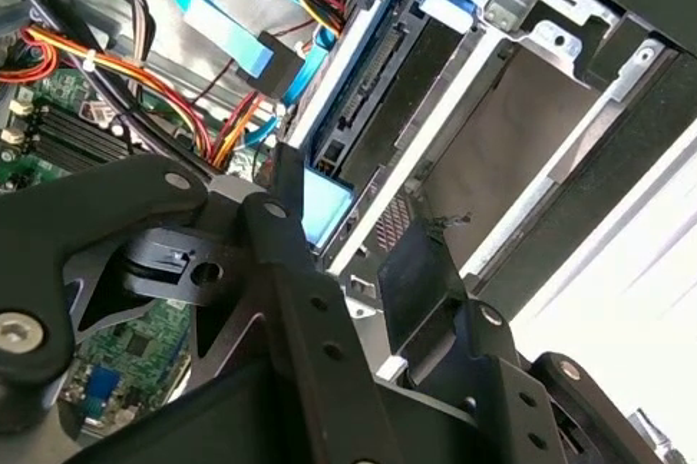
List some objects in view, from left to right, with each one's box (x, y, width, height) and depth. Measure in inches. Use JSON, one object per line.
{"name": "green circuit board", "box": [32, 69, 61, 44], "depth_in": 13.4}
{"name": "green circuit board", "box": [76, 301, 115, 109], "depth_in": 17.3}

